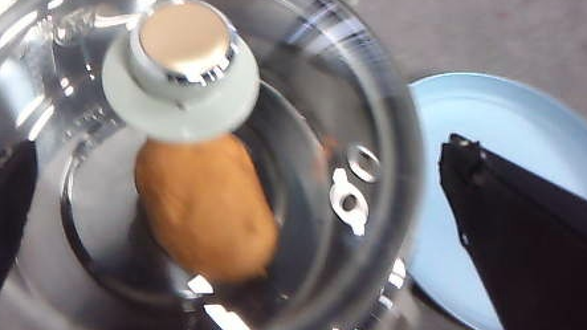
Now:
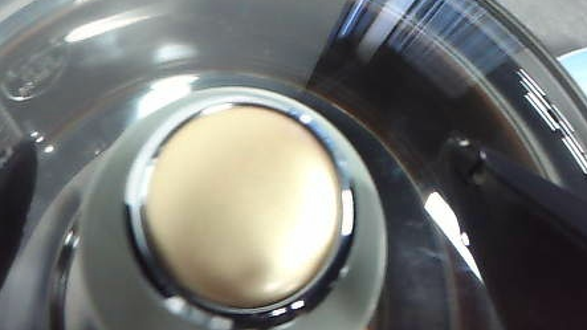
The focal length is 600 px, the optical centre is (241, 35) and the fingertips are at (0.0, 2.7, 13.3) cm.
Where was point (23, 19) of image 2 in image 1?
out of view
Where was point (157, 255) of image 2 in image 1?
[147, 53]
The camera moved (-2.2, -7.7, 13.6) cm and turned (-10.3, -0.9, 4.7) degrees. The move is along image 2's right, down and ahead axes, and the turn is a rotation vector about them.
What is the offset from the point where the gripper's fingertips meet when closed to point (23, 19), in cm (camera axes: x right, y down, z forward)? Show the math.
Match in image 1: out of view, so can't triangulate
Estimated depth ≈ 21.1 cm
Right of the camera = (x − centre x) × depth ÷ focal length = (23 − 241) × 21.1 ÷ 600 = -7.7 cm
Down from the camera = (y − centre y) × depth ÷ focal length = (19 − 35) × 21.1 ÷ 600 = -0.6 cm
Offset = (right, down, depth) − fingertips = (-7.7, -0.6, 21.1) − (0.0, 2.7, 13.3) = (-7.7, -3.3, 7.8) cm
If I closed now, would that point be between the fingertips? no
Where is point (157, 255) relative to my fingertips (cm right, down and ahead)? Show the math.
Match in image 1: (147, 53)
Lens distortion: small
Without the rotation = (147, 53) rotated by (10.3, 0.9, -4.7) degrees = (153, -48)
Parallax in y = -48 − 255 = -303 px
Pixels from centre = -48 − 35 = -83 px
Depth = (focal length × move down − pixels from centre × move ahead) ÷ parallax = (600 × (-7.7) − (-83) × 13.6) ÷ (-303) = (-4620 − (-1128.8)) ÷ (-303) = -3491.2 ÷ (-303) = 11.5 cm
Right of the camera = (x − centre x) × depth ÷ focal length = (157 − 241) × 11.5 ÷ 600 = -1.6 cm
Down from the camera = (y − centre y) × depth ÷ focal length = (255 − 35) × 11.5 ÷ 600 = 4.2 cm
Offset = (right, down, depth) − fingertips = (-1.6, 4.2, 11.5) − (0.0, 2.7, 13.3) = (-1.6, 1.5, -1.8) cm
If I closed now, would that point be between the fingertips? yes
